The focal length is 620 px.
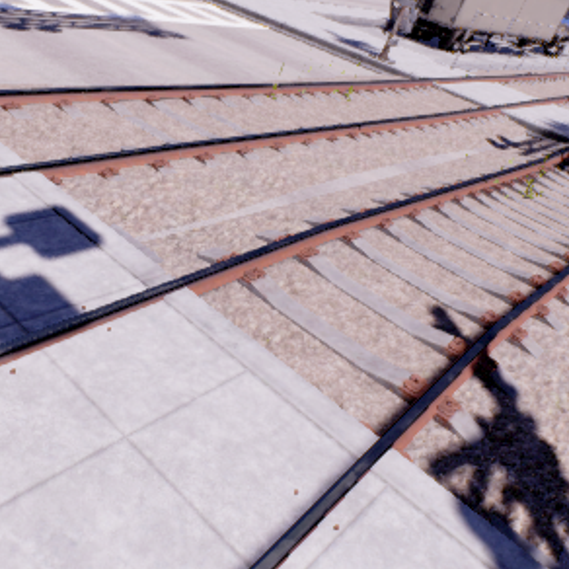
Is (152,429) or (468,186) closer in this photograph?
(152,429)

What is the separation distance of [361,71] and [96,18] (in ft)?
27.2

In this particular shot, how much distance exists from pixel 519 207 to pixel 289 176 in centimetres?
445

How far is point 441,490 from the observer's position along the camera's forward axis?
4547mm

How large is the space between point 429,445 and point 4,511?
322cm

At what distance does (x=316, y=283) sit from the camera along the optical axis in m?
6.76

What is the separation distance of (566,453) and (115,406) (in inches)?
155

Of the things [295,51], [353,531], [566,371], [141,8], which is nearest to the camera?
[353,531]

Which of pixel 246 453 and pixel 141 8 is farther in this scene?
pixel 141 8

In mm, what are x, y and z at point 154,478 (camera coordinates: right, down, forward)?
(-791, 1144, 3729)

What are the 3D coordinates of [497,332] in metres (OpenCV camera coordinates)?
(2.01, 0.44, 6.62)

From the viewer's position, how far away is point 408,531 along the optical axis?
416 cm

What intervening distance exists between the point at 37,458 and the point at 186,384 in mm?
1246

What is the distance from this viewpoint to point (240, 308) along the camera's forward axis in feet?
19.2

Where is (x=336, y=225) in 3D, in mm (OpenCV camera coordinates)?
(561, -729, 7596)

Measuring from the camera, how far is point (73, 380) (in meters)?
4.11

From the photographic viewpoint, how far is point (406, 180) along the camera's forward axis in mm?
11076

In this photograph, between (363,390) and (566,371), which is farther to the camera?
(566,371)

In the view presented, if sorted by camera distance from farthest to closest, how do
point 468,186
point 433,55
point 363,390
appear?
point 433,55
point 468,186
point 363,390

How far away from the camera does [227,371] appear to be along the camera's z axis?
15.7 feet

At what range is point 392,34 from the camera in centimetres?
2004

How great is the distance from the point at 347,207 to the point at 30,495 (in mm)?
6400

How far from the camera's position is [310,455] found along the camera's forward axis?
4387 millimetres
